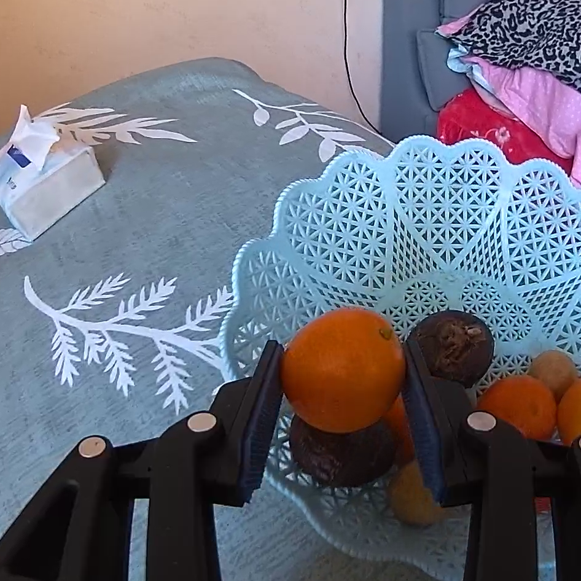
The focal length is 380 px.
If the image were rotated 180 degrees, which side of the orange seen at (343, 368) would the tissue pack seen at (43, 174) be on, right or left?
Right
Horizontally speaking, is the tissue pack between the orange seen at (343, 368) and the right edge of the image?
No
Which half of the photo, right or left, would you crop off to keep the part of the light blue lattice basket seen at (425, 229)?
Left
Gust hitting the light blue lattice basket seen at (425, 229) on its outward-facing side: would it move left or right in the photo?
Left
